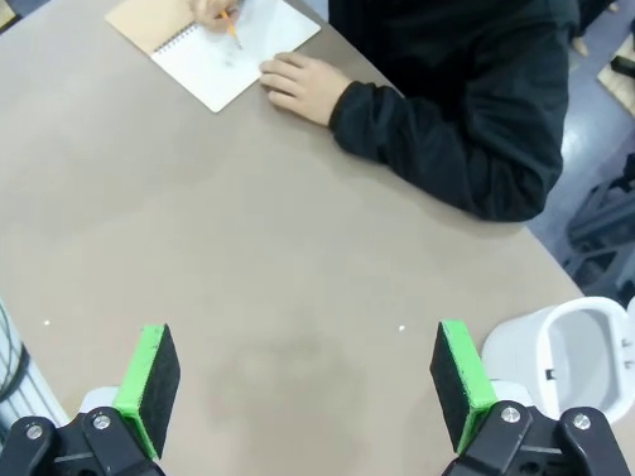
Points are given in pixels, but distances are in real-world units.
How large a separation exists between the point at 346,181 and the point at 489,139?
0.181 meters

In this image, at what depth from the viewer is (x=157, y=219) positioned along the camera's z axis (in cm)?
53.2

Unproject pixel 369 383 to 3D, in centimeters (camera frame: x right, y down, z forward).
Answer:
(5.7, 16.3, 49.5)

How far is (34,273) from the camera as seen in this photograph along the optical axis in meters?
0.500

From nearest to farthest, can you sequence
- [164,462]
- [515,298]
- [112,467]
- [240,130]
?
[112,467], [164,462], [515,298], [240,130]

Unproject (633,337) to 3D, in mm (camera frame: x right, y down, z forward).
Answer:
(320, 105, 383)

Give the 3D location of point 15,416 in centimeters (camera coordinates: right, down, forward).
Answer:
(-47.6, 27.9, 57.2)

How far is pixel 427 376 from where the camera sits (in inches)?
19.71

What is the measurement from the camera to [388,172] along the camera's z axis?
1.873ft

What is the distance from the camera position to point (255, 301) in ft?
1.684

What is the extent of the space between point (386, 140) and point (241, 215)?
0.193m

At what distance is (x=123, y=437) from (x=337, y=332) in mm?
434

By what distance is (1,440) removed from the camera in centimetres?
54.6

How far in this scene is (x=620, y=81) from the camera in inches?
69.65

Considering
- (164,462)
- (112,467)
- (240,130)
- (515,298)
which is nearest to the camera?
(112,467)

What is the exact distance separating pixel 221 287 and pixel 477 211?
32.0 cm

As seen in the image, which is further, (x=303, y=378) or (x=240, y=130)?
(x=240, y=130)

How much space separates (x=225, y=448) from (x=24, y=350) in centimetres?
38.1

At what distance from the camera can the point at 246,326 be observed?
50.5 cm

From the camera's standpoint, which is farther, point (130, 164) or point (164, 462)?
point (130, 164)

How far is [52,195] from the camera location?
20.89 inches

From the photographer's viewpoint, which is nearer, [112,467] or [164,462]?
[112,467]

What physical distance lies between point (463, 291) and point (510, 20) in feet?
1.063
